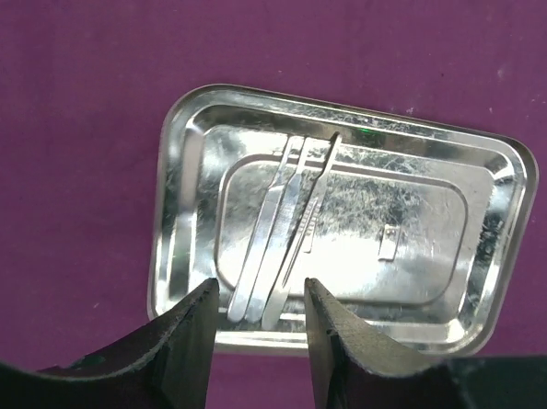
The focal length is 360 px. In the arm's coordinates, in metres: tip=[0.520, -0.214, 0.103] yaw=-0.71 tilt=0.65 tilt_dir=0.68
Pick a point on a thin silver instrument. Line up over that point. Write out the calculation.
Thin silver instrument: pixel (281, 289)
Spot straight below the gripper: (249, 235)
Offset right in the picture ≈ 0.020 m
Offset up in the picture ≈ -0.039 m
Picture right, in the arm's axes = (cos(yaw), sin(yaw)) = (cos(-0.71), sin(-0.71)) = (0.758, -0.652)
Picture up, in the arm's axes = (-sin(yaw), cos(yaw)) = (0.652, 0.758)
Move = offset right · picture right + offset up · picture up = 0.020 · (0.758, -0.652) + (-0.039) · (0.652, 0.758) = (-0.010, -0.043) m
Goal = tip + move = (0.520, -0.214) + (-0.010, -0.043) = (0.510, -0.257) m
Length of the move = √((-0.010)² + (-0.043)²) = 0.044 m
Lined up before moving (within 0.02 m)? 0.044 ≥ 0.02, so no
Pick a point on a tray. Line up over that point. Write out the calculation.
Tray: pixel (420, 222)
Spot straight below the gripper: (249, 235)
Offset right in the picture ≈ 0.117 m
Offset up in the picture ≈ 0.005 m
Picture right, in the arm's axes = (cos(yaw), sin(yaw)) = (cos(-0.71), sin(-0.71)) = (0.758, -0.652)
Picture up, in the arm's axes = (-sin(yaw), cos(yaw)) = (0.652, 0.758)
Move = offset right · picture right + offset up · picture up = 0.117 · (0.758, -0.652) + 0.005 · (0.652, 0.758) = (0.092, -0.072) m
Goal = tip + move = (0.520, -0.214) + (0.092, -0.072) = (0.612, -0.286) m
Length of the move = √(0.092² + (-0.072)²) = 0.117 m
Lined up before moving (within 0.02 m)? 0.117 ≥ 0.02, so no
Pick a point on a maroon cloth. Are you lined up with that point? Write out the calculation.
Maroon cloth: pixel (83, 77)
Spot straight below the gripper: (249, 235)
Offset right in the picture ≈ -0.092 m
Offset up in the picture ≈ 0.093 m
Picture right, in the arm's axes = (cos(yaw), sin(yaw)) = (cos(-0.71), sin(-0.71)) = (0.758, -0.652)
Picture up, in the arm's axes = (-sin(yaw), cos(yaw)) = (0.652, 0.758)
Move = offset right · picture right + offset up · picture up = -0.092 · (0.758, -0.652) + 0.093 · (0.652, 0.758) = (-0.009, 0.130) m
Goal = tip + move = (0.520, -0.214) + (-0.009, 0.130) = (0.511, -0.084) m
Length of the move = √((-0.009)² + 0.130²) = 0.130 m
Lined up (within 0.02 m)? 0.130 ≥ 0.02, so no
